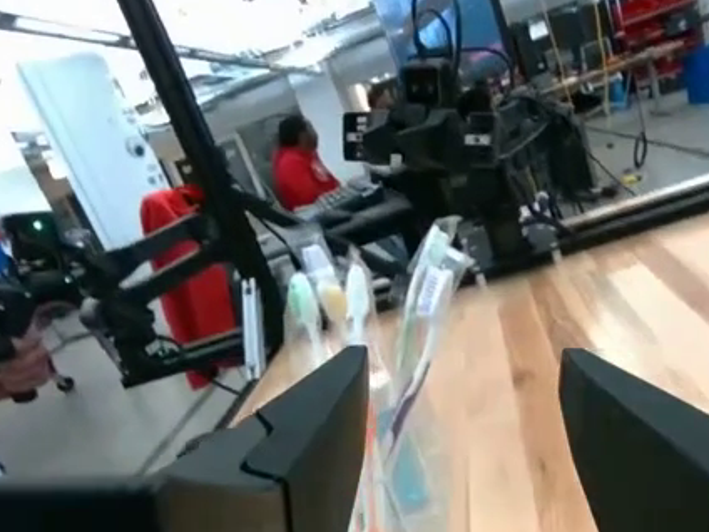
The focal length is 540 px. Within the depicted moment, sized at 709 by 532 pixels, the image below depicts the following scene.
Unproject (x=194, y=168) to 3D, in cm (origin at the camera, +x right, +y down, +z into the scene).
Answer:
(-21.4, -13.3, 77.1)

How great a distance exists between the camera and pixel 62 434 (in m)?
3.452

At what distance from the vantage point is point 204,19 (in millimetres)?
5418

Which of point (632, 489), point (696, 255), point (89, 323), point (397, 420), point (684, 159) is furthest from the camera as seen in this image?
point (684, 159)

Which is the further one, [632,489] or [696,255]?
[696,255]

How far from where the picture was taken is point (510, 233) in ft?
2.403

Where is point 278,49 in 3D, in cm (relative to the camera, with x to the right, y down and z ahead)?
(-74.1, -216.7, 559.5)

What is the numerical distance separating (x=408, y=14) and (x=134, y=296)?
988 millimetres

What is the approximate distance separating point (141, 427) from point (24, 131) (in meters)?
2.928

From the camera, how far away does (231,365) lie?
2.848ft

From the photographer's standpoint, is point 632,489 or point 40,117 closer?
point 632,489

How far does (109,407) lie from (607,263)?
3606mm

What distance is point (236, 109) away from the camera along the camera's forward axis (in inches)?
222.92

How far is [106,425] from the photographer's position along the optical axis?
10.951 ft

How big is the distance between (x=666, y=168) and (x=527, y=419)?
14.208 feet

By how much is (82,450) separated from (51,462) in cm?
17.7

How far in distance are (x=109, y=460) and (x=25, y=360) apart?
2.428 meters

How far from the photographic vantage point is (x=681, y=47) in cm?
537.9

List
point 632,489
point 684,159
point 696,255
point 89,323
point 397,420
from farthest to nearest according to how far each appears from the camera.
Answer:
point 684,159 → point 89,323 → point 696,255 → point 397,420 → point 632,489

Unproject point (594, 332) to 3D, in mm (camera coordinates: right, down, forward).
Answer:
(230, 63, 498)

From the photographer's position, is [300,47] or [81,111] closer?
[81,111]

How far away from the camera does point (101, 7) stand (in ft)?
13.843

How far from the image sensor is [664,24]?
5.359 meters
